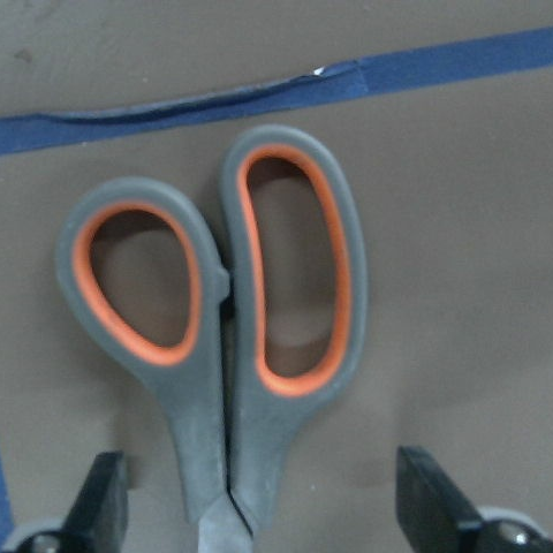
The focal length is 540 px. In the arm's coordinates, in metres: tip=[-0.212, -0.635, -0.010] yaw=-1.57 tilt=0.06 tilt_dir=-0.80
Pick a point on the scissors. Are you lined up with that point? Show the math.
Scissors: at (251, 409)
Going straight down, the gripper lands at: (258, 471)
Error right in the picture ≈ -0.004 m
Error up in the picture ≈ 0.024 m
Picture right, in the arm's axes = (cos(yaw), sin(yaw)) = (cos(-1.57), sin(-1.57)) = (0.001, -1.000)
Picture up, in the arm's axes = (-sin(yaw), cos(yaw)) = (1.000, 0.001)
Move = error right · picture right + error up · picture up = -0.004 · (0.001, -1.000) + 0.024 · (1.000, 0.001) = (0.024, 0.004) m
New position = tip + move = (-0.212, -0.635) + (0.024, 0.004) = (-0.188, -0.631) m
Length of the move = √(0.024² + 0.004²) = 0.024 m
Lined up (within 0.02 m)? 0.024 ≥ 0.02, so no
